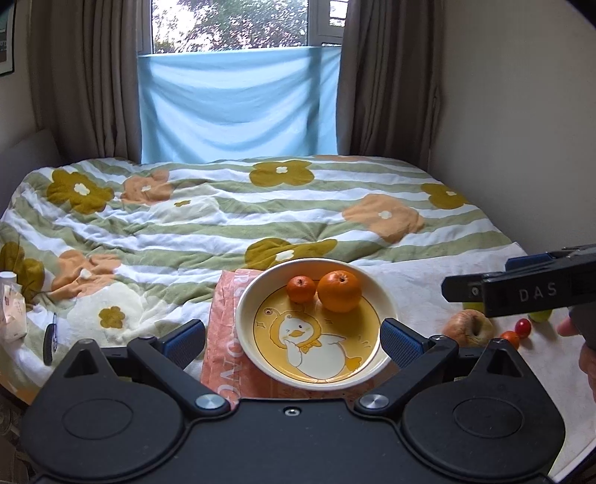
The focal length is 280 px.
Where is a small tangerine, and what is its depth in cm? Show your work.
Pixel: (301, 289)
Edges: (285, 289), (316, 289)
Apparent size = 316 − 285 = 31 px
Physical size ≈ 3.9 cm
Depth = focal length × physical size / apparent size = 280 × 3.9 / 31 = 35.2 cm
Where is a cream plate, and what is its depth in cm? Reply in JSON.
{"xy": [244, 313], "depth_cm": 33.0}
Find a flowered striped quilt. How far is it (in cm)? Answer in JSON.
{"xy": [224, 223], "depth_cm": 86.9}
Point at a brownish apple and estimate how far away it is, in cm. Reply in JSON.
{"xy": [469, 324], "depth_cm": 27.4}
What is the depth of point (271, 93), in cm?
131.9
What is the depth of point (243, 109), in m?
1.346
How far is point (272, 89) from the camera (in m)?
1.304
